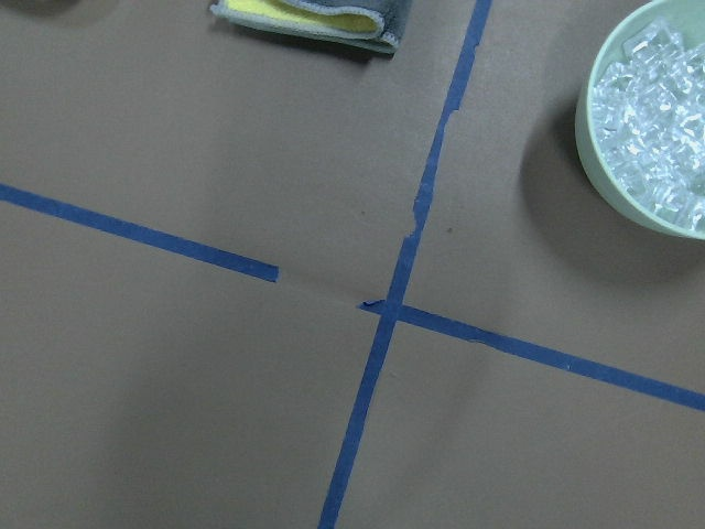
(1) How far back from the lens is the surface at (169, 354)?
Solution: I'd say 30 centimetres.
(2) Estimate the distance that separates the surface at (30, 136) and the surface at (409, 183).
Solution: I'd say 24 centimetres.
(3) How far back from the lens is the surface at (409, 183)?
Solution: Approximately 32 centimetres.
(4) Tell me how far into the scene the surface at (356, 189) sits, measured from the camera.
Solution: Close to 31 centimetres.
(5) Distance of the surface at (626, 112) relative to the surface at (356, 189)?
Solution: 16 centimetres or so.
